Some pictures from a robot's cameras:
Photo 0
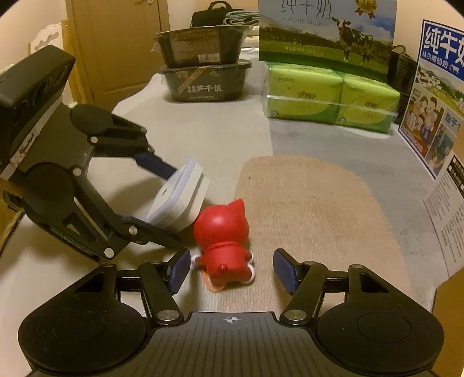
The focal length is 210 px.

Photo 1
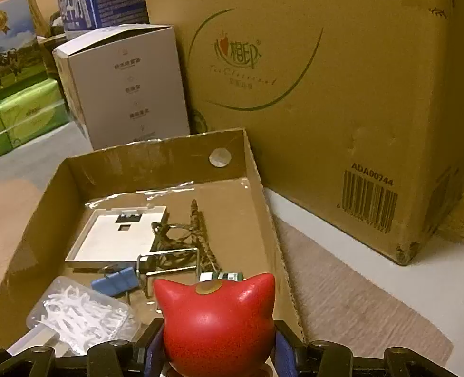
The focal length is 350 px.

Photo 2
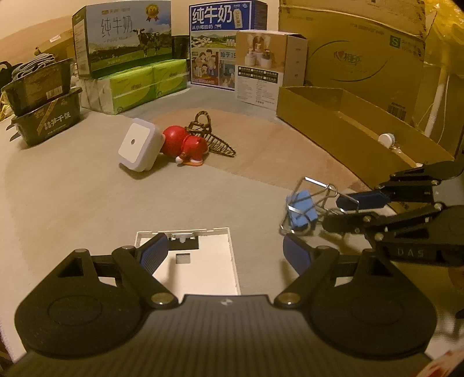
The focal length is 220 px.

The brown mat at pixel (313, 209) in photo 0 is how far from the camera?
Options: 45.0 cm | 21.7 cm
21.7 cm
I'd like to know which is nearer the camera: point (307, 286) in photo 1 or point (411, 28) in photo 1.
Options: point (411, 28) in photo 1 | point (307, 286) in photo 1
point (411, 28) in photo 1
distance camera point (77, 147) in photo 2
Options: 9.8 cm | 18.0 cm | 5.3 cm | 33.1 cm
33.1 cm
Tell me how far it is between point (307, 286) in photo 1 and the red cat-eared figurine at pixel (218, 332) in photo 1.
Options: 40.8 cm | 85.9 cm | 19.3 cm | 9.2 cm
19.3 cm
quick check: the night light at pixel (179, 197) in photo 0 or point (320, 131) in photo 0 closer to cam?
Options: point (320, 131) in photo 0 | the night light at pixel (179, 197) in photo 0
the night light at pixel (179, 197) in photo 0
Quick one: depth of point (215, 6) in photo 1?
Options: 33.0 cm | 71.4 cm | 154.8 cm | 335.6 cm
33.0 cm
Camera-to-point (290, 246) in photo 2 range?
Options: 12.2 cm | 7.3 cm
12.2 cm
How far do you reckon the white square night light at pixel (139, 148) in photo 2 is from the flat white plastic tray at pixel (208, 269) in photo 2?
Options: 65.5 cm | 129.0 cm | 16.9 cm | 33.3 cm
16.9 cm
